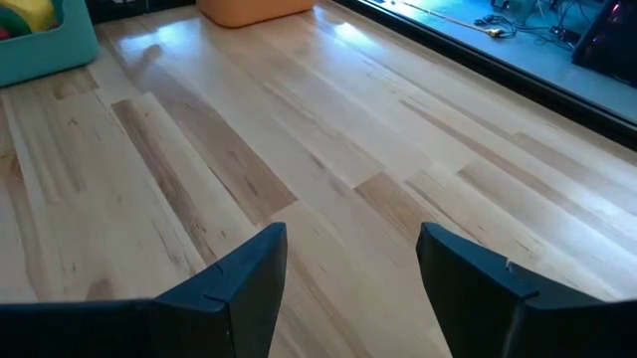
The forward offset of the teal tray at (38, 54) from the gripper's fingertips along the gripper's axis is 28.4 centimetres.
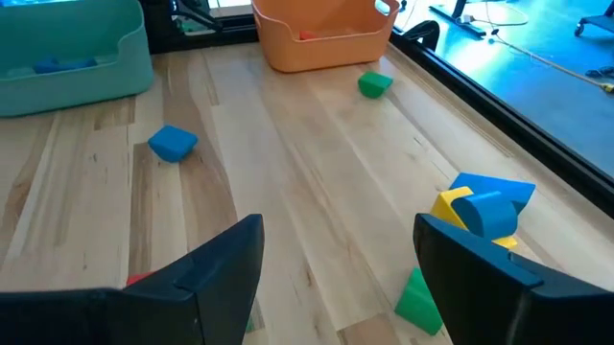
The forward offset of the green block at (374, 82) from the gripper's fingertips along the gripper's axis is 31.7 centimetres.
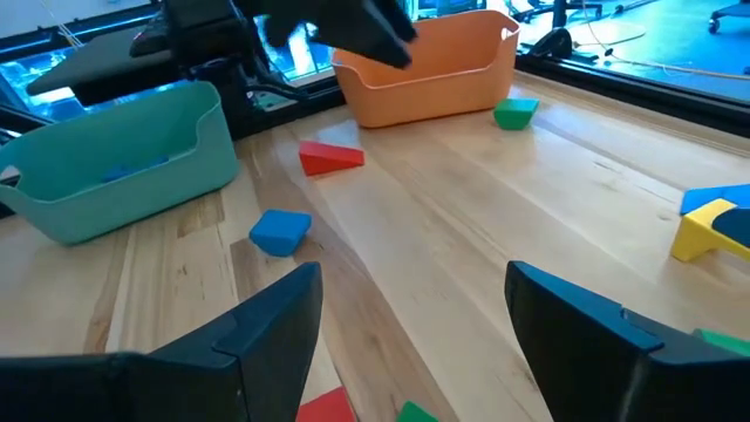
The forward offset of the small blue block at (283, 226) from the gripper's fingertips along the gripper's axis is 16.6 centimetres.
